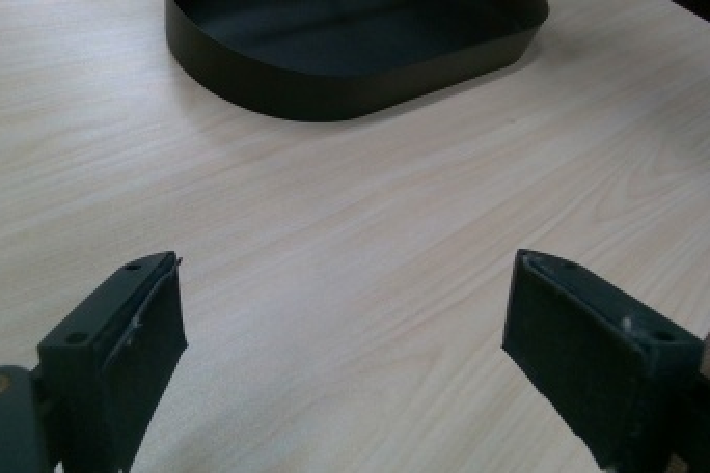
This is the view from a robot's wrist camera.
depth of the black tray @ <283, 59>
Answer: 27.0 cm
